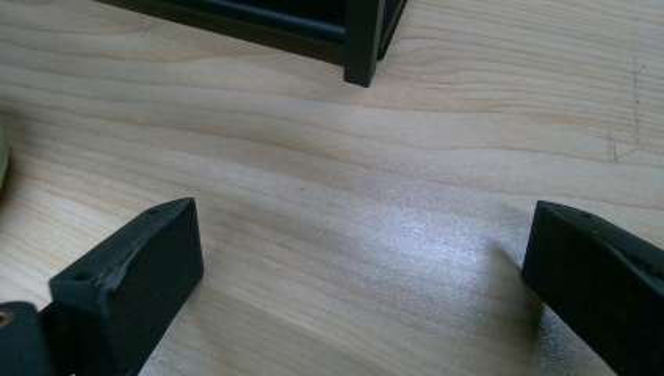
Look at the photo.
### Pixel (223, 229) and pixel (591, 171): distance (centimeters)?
15.6 cm

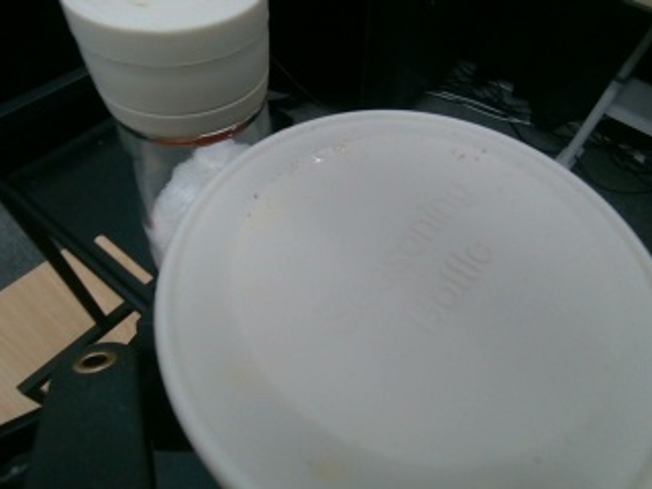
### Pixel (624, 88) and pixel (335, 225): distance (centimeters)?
194.4 cm

